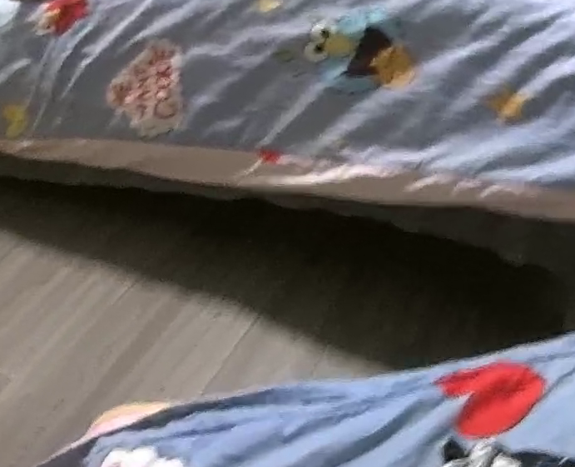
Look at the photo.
Of the two, the spot at x=82, y=79 and the spot at x=465, y=426, which is closest to the camera? The spot at x=465, y=426
Range to the spot at x=206, y=121 (centimeters)? 73.9 centimetres
From this vantage point, how far off is the spot at x=235, y=450 (centimeters)? 31.0 centimetres
What's the depth to the spot at x=42, y=358 (centimeters)? 71.5 centimetres
How much is the distance from the spot at x=465, y=426 to the spot at x=82, y=79 (centimeters)? 80.7 centimetres
How far away from the viewer does the spot at x=343, y=293 sit (centimeters)? 81.6 centimetres
distance from camera to the spot at x=304, y=295 (centimeters)? 81.8 centimetres
